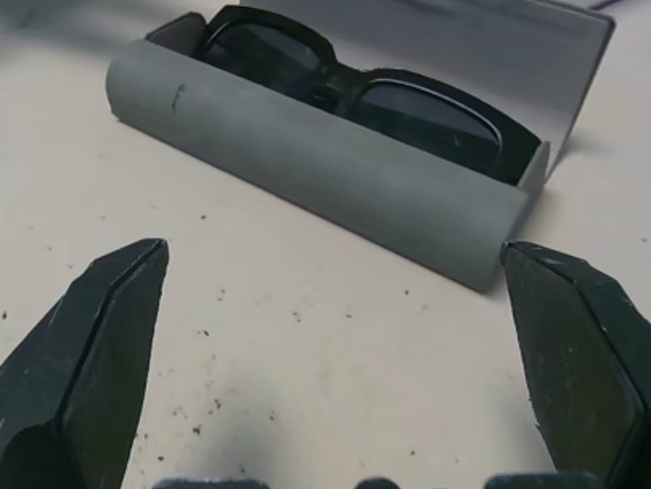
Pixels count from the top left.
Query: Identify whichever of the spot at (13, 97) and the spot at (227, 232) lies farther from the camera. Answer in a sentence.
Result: The more distant is the spot at (13, 97).
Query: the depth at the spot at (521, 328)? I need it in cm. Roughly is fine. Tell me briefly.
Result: Estimated at 12 cm.
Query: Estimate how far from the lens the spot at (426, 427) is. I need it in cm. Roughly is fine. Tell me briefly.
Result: Close to 16 cm.
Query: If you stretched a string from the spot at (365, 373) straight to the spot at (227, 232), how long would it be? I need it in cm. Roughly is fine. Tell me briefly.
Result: Best guess: 6 cm.
